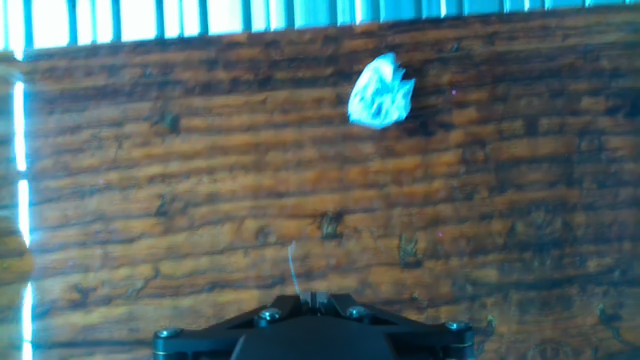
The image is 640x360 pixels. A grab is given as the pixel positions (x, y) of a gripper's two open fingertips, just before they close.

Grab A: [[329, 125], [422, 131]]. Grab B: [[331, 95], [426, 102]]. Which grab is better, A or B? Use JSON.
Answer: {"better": "B", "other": "slips"}

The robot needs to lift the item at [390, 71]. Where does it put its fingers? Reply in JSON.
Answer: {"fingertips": [[351, 69], [414, 122]]}

